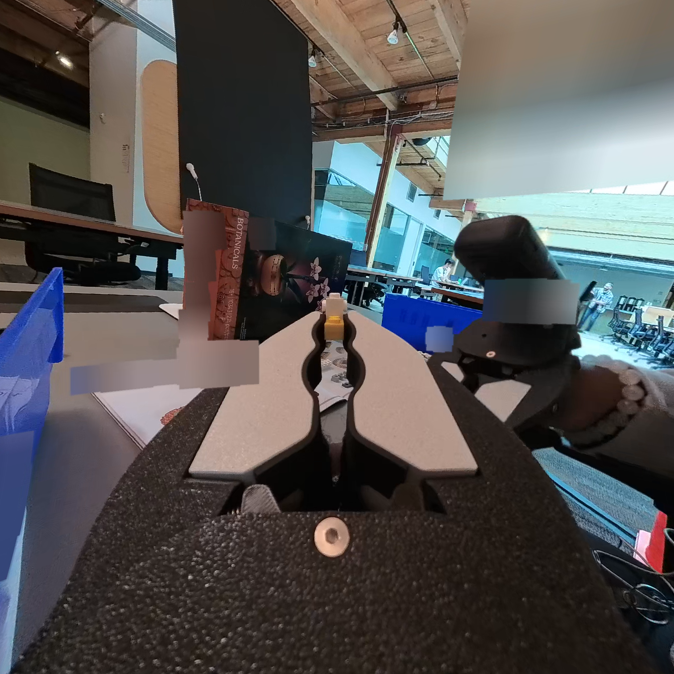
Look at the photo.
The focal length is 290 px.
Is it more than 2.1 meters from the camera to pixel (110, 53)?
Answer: Yes
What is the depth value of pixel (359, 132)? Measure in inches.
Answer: Its depth is about 193.4 inches.
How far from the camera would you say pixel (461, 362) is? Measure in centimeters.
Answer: It's about 22.7 centimeters away.
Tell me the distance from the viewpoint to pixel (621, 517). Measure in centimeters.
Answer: It's 132.7 centimeters away.
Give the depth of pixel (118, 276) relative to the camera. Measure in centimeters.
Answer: About 192.7 centimeters.
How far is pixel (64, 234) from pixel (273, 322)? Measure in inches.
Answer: 64.0 inches or so.
